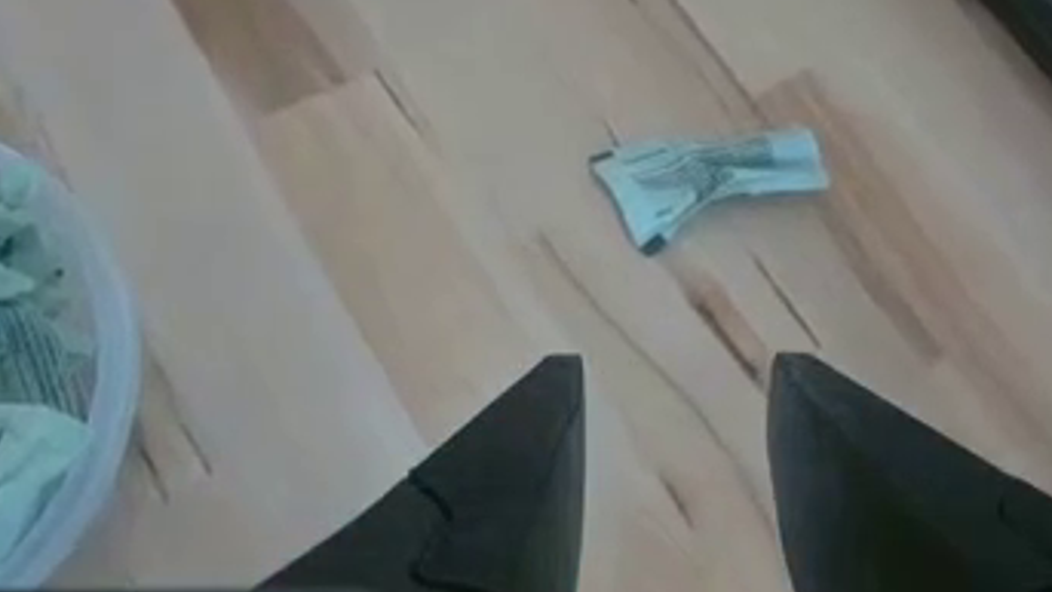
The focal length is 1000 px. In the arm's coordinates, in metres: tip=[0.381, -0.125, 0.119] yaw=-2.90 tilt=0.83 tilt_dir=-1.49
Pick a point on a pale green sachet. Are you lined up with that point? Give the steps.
Pale green sachet: pixel (664, 179)
Spot straight below the gripper: (524, 553)
Gap right in the picture ≈ 0.034 m
Gap up in the picture ≈ 0.097 m
Picture right, in the arm's axes = (cos(yaw), sin(yaw)) = (cos(-2.90), sin(-2.90)) = (-0.971, -0.239)
Picture up, in the arm's axes = (-sin(yaw), cos(yaw)) = (0.239, -0.971)
Move = gap right × picture right + gap up × picture up = 0.034 × (-0.971, -0.239) + 0.097 × (0.239, -0.971) = (-0.010, -0.102) m
Goal = tip + move = (0.381, -0.125) + (-0.010, -0.102) = (0.371, -0.227) m
Length of the move = √((-0.010)² + (-0.102)²) = 0.102 m
Lined up (within 0.02 m)? 0.102 ≥ 0.02, so no
